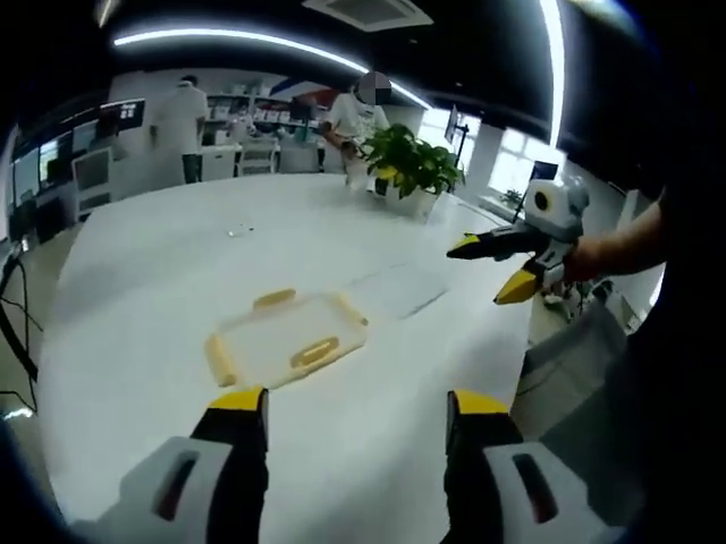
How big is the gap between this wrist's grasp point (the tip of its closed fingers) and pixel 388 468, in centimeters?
13.4

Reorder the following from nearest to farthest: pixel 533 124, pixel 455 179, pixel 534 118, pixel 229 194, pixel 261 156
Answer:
1. pixel 229 194
2. pixel 455 179
3. pixel 261 156
4. pixel 534 118
5. pixel 533 124

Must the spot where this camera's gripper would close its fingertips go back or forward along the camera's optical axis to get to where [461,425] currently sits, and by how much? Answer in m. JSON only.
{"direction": "back", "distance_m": 0.049}

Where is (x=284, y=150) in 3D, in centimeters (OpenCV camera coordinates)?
(-93.1, -159.9, 252.5)

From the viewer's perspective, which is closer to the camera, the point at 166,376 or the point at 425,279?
the point at 166,376

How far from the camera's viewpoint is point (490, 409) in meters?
0.083

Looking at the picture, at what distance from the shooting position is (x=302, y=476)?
0.487ft

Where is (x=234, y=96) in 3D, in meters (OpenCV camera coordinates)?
(-2.930, -4.277, 3.757)

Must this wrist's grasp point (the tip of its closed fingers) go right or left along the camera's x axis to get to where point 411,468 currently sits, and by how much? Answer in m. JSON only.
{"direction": "right", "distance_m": 0.051}

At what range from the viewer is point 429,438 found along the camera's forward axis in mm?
203

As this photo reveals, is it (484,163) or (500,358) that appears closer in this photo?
(500,358)

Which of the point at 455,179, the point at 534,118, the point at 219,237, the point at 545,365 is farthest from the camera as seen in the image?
the point at 534,118

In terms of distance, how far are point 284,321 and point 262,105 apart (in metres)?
6.141

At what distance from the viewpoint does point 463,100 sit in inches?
161.18

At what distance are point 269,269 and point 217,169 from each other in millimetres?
2870

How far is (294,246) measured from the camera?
1.547ft

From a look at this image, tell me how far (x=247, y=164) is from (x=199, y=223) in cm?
269.8

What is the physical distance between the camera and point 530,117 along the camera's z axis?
10.724ft

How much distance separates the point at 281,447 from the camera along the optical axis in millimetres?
167

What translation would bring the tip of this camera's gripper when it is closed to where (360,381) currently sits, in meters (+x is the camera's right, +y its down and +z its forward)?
(0.002, 0.061, 0.125)

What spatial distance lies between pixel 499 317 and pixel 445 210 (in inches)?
33.83

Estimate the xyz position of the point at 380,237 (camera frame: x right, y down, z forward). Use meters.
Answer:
(0.052, -0.111, 0.608)

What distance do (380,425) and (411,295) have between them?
0.819ft

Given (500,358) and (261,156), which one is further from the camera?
(261,156)

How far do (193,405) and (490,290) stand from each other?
591mm

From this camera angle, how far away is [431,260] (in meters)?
0.565

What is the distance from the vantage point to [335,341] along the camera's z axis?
0.255 meters
